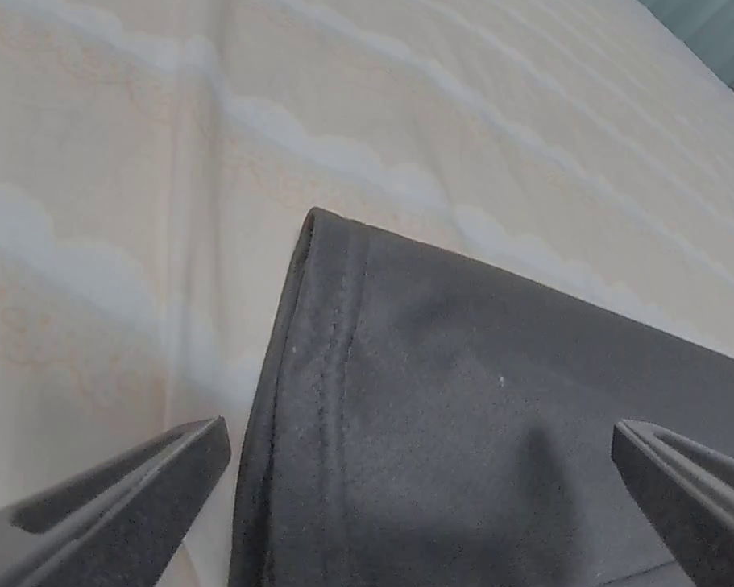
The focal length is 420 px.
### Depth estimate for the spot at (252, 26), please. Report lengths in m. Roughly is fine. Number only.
0.13

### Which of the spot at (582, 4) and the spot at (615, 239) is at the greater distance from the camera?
spot at (582, 4)

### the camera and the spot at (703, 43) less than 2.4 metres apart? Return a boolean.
true

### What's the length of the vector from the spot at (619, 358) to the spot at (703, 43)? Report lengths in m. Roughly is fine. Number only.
1.81

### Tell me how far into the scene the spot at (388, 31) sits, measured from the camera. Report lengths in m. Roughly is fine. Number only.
0.17

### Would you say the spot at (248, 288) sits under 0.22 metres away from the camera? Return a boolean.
true

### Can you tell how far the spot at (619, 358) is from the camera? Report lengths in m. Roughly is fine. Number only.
0.15

